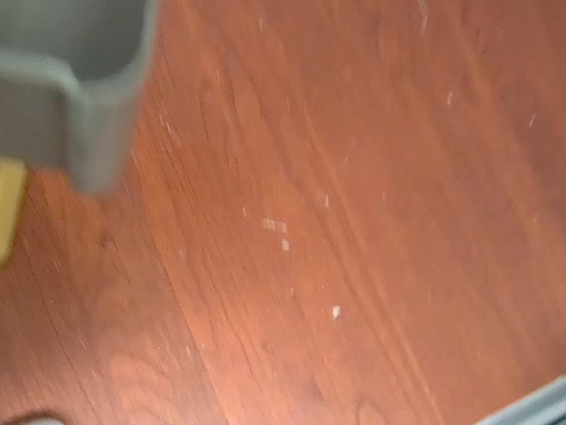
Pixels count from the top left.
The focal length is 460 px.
### I'm wondering how far the counter located at (350, 187) is from the spot at (202, 415). I need it in mm. Digits only.
193

### How far away does the spot at (202, 415) sit from the point where this was shot in mm? Digits only.
285

### closest to cam between the counter located at (350, 187) and the spot at (496, 134)?
counter located at (350, 187)

### What depth would a depth sensor at the camera report for the spot at (522, 233) in mm? Digits only.
432

### Compute the depth of the spot at (287, 117) in camera coordinates. I need it in mm. Digits only.
378

